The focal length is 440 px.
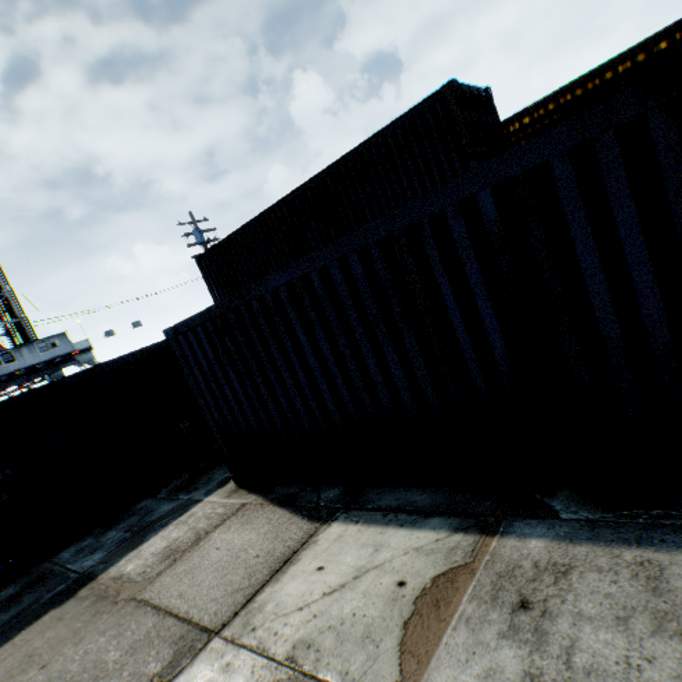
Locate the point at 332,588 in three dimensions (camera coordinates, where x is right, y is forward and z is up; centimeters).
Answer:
(-9, 396, -233)

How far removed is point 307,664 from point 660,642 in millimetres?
2328

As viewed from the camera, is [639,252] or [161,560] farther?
[161,560]

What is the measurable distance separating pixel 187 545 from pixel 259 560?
1.73 m

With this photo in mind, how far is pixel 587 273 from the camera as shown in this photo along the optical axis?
361cm

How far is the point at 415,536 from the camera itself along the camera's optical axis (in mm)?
4281

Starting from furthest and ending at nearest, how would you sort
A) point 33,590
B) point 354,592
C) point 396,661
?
point 33,590 → point 354,592 → point 396,661

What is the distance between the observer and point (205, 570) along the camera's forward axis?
5.17 m

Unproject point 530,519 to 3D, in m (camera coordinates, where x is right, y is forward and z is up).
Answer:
(1.68, 3.89, -1.62)

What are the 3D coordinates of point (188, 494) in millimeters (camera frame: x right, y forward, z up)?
(-2952, 8258, -3008)

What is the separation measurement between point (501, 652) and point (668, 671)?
879 mm

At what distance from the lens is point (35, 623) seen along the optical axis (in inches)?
217

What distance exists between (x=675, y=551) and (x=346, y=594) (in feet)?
8.31

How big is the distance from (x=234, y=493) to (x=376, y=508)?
3.29 m

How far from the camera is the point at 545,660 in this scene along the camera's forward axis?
2580mm

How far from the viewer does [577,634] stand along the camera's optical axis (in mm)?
2673

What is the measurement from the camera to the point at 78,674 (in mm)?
4108

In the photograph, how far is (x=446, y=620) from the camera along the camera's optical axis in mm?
3139

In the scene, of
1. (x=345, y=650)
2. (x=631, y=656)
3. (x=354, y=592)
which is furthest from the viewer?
(x=354, y=592)

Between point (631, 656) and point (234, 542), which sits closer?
point (631, 656)

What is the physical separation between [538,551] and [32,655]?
567 cm

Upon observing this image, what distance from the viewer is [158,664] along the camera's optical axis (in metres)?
3.82

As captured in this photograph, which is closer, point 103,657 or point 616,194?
point 616,194
